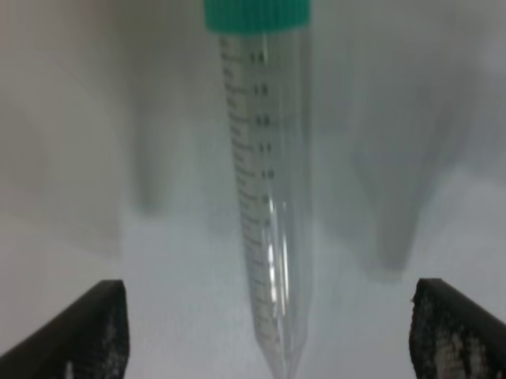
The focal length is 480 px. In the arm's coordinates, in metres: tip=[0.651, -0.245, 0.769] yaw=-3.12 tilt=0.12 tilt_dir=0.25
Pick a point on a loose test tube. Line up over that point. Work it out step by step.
Loose test tube: pixel (265, 222)
Where the gripper would land: (268, 268)
Gap right in the image ≈ -0.001 m
Gap up in the image ≈ 0.015 m
Image right, in the arm's axes = (cos(yaw), sin(yaw)) = (cos(-3.12), sin(-3.12)) = (-1.000, -0.022)
Image up, in the arm's axes = (-sin(yaw), cos(yaw)) = (0.022, -1.000)
Move = gap right × image right + gap up × image up = -0.001 × (-1.000, -0.022) + 0.015 × (0.022, -1.000) = (0.001, -0.015) m
Goal = tip + move = (0.651, -0.245) + (0.001, -0.015) = (0.652, -0.260) m
Distance to move = √(0.001² + (-0.015)²) = 0.015 m
Lined up before moving (within 0.02 m)? 0.015 < 0.02, so yes
